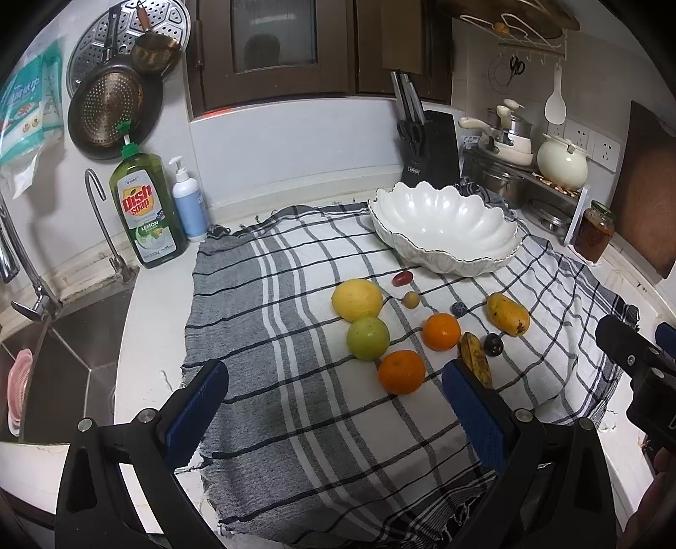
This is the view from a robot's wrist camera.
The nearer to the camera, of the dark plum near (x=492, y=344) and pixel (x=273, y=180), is the dark plum near (x=492, y=344).
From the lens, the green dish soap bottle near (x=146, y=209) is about 37 centimetres away.
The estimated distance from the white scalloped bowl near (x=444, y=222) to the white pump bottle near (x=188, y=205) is 53 centimetres.
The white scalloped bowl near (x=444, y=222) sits 50 centimetres from the camera.
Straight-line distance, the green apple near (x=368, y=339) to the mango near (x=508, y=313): 19 centimetres.
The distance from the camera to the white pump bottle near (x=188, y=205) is 44 centimetres.
